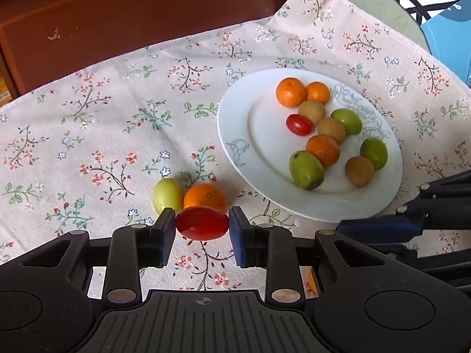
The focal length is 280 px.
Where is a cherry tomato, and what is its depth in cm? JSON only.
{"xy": [296, 123], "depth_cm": 26.3}
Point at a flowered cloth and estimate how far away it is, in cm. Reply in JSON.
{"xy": [77, 153], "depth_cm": 24.6}
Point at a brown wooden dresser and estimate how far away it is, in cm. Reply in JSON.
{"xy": [62, 9], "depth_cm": 24.2}
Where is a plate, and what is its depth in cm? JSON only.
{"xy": [256, 140], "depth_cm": 26.1}
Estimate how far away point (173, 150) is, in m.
0.254
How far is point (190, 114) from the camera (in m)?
0.287
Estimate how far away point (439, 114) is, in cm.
27.5
